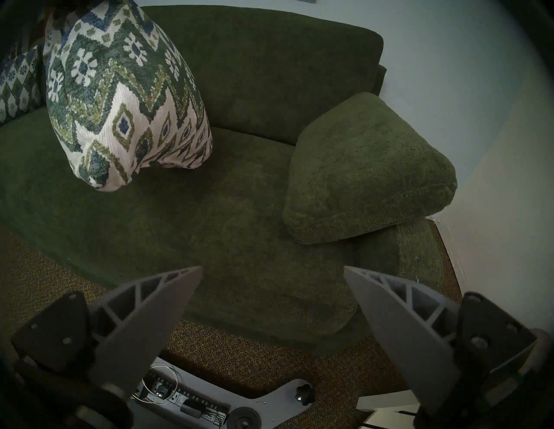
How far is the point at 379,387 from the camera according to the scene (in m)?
0.679

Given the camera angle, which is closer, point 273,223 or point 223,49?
point 273,223

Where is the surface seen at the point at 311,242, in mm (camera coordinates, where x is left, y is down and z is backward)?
(-69, 55, -380)

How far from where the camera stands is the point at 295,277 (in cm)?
38.8

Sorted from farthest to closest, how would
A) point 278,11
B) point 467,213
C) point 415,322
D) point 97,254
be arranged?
point 467,213 > point 278,11 > point 97,254 > point 415,322

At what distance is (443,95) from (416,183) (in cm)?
106.6

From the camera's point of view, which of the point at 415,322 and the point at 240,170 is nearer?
the point at 415,322

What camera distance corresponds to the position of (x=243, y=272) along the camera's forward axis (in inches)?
15.36

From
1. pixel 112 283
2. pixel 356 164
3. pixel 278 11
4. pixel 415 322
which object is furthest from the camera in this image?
pixel 278 11

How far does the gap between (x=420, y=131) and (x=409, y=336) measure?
135.2 cm

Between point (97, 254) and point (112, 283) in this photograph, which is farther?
point (112, 283)

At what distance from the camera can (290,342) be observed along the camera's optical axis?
603 millimetres

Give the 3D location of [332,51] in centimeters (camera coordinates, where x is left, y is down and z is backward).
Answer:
(-19.2, -52.7, -61.9)

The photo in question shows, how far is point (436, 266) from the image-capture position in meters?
0.322

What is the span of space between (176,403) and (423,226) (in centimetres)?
75.8

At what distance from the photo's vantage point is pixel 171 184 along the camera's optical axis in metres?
0.490

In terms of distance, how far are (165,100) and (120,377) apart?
330 mm

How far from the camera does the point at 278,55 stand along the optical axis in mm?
640

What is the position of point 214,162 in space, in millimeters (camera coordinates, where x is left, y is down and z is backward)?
(165, -140, -581)

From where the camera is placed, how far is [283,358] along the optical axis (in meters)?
0.727

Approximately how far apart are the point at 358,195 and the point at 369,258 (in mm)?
153

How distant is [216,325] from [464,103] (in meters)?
1.510

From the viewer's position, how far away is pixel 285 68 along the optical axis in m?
0.652
